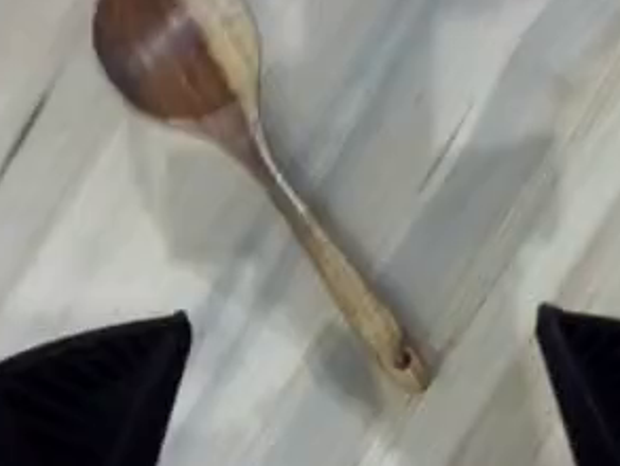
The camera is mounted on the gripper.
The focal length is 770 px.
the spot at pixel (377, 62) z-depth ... 380 mm
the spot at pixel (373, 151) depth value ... 383 mm
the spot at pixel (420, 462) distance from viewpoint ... 396 mm
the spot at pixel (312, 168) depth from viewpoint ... 381 mm
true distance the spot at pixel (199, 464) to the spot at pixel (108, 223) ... 128 mm
